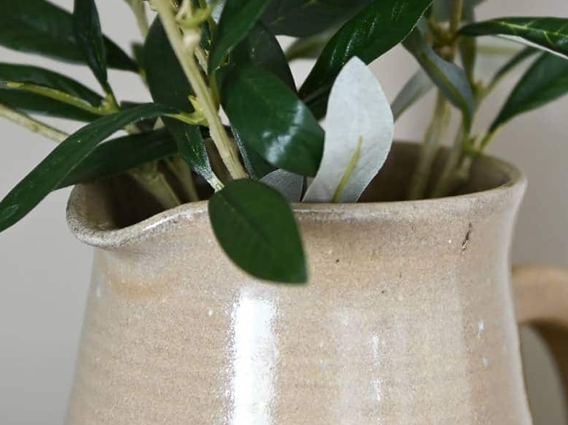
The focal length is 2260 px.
longest side of the vase mouth opening (inches) ... 5
lens-to-vase mouth opening distance (inches) ... 22
